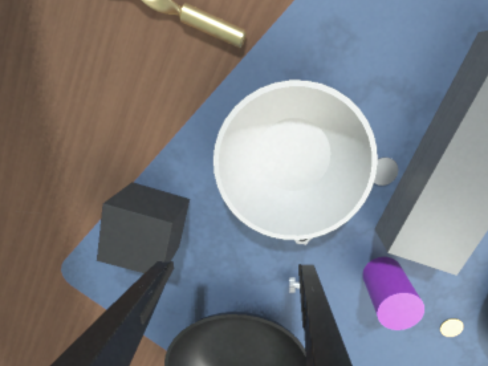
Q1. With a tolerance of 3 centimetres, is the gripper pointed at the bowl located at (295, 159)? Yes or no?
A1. No

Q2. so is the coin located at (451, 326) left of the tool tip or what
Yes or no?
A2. No

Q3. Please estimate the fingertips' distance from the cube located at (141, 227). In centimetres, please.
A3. Close to 8.0 centimetres.

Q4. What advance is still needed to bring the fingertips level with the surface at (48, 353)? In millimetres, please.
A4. Something like 87 millimetres.

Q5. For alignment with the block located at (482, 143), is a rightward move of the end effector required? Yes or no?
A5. Yes

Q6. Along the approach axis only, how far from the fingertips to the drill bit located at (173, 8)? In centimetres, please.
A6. 8.1 centimetres or so.

